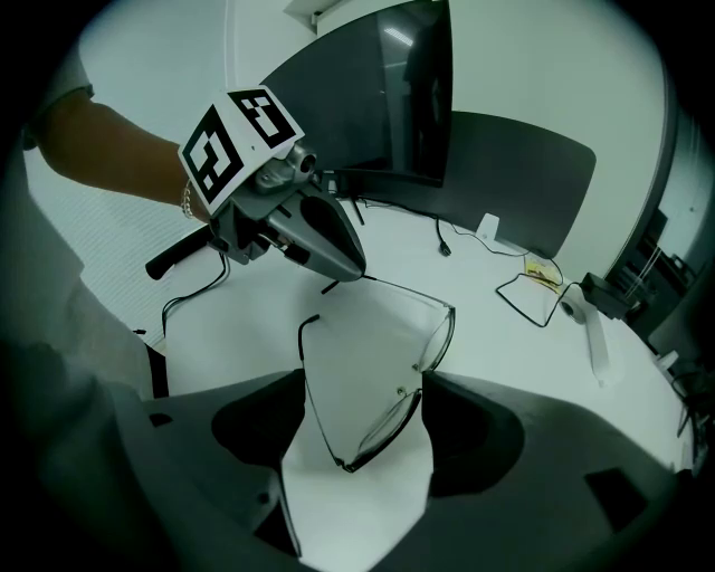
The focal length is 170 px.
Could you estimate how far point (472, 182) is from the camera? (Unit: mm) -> The depth is 289 millimetres.
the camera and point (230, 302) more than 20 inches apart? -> no
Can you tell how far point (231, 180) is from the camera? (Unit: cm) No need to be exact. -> Roughly 9 centimetres from the viewpoint.
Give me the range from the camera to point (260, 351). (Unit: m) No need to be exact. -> About 0.17 metres.
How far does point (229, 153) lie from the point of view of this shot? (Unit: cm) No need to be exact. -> Point (229, 153) sits about 8 centimetres away.
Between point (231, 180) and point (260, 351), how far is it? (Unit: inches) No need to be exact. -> Estimated: 7 inches.
